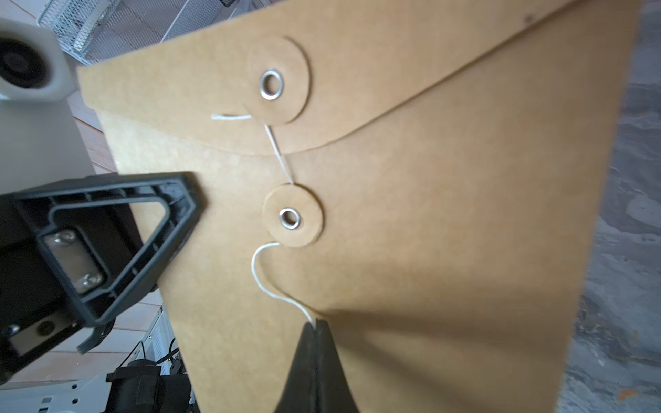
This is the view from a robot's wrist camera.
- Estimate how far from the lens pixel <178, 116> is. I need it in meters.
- Roughly 0.083 meters from the viewpoint.
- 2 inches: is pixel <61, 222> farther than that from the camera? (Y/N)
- Y
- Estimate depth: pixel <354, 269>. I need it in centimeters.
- Close to 8.1 centimeters.
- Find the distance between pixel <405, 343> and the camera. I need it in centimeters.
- Around 8.4 centimeters.
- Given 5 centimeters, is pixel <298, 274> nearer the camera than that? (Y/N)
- N
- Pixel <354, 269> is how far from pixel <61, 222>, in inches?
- Straight line: 4.7 inches.
